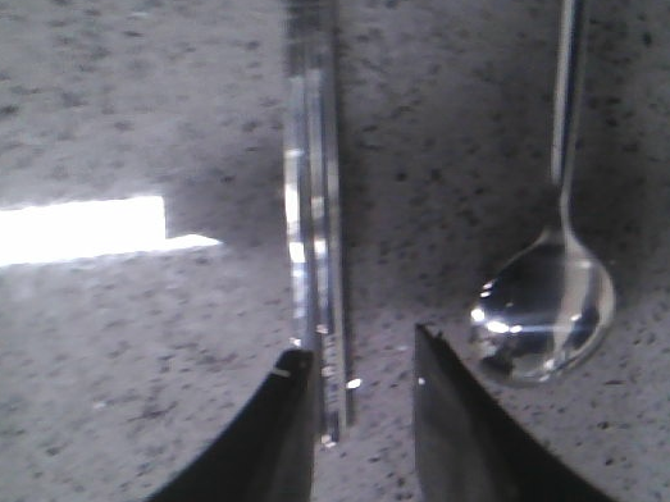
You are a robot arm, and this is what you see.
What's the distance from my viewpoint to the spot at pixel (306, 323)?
17cm

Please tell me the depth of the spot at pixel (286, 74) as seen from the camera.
15cm

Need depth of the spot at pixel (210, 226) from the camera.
16cm

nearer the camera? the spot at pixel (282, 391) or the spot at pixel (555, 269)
The spot at pixel (282, 391)

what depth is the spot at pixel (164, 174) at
16cm

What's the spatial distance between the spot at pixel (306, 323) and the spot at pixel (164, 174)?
5cm

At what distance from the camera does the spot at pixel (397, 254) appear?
16cm

